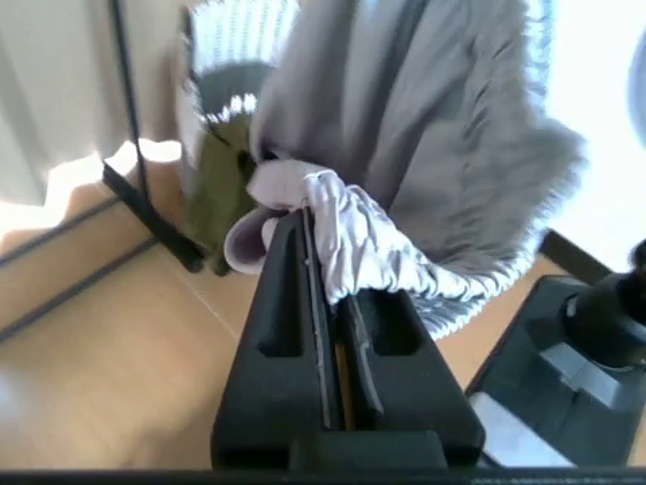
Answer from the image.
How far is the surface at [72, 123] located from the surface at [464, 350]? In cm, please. 103.2 centimeters
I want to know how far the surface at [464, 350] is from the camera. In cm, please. 104.6 centimeters
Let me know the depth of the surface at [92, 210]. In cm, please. 103.4 centimeters
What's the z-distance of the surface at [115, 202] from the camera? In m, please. 1.062 meters
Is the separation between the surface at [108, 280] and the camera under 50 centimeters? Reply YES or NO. NO
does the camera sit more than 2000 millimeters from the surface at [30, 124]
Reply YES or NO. NO
